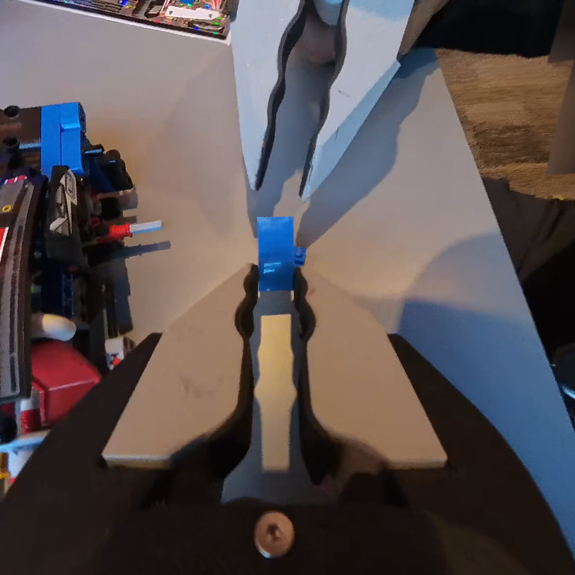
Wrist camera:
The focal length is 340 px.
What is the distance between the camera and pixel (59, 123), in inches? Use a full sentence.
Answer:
The depth of pixel (59, 123) is 5.9 in.
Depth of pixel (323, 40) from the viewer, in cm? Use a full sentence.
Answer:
Pixel (323, 40) sits 19.3 cm from the camera.
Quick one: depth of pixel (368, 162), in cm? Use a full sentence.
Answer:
From the viewpoint of this photo, pixel (368, 162) is 21.2 cm away.
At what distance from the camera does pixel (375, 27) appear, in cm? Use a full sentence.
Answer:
Along the camera's viewing axis, pixel (375, 27) is 13.5 cm out.
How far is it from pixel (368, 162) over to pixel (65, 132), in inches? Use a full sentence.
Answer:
Measured in 3D, the distance from pixel (368, 162) to pixel (65, 132) is 6.3 in.
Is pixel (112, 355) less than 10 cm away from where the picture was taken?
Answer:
no
